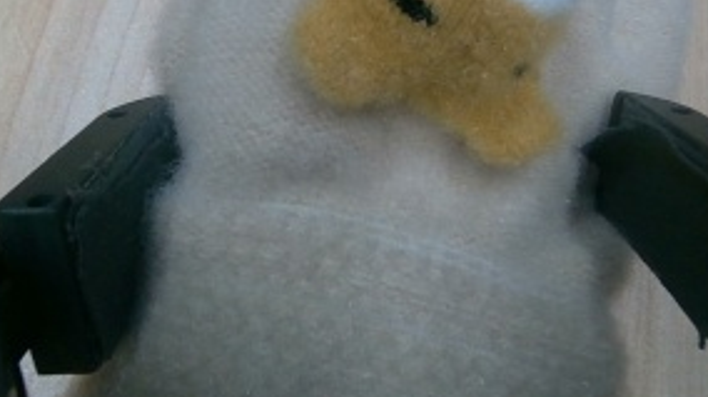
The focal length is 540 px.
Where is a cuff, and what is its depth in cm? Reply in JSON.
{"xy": [365, 273], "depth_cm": 7.1}
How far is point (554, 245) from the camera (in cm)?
8.4
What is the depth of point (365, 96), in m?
0.081
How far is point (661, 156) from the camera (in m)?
0.078
